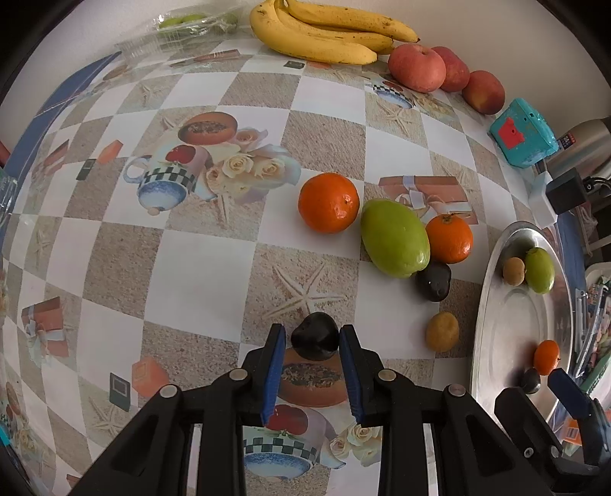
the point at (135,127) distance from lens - 14.5 cm
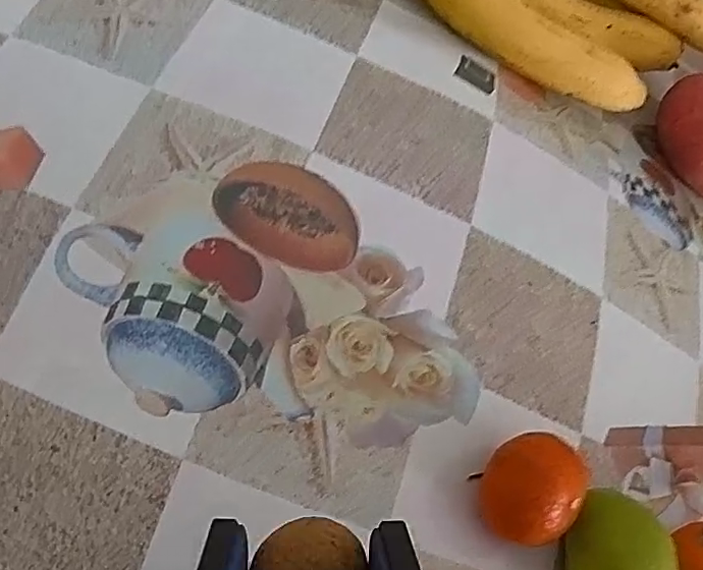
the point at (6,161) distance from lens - 18.9 cm
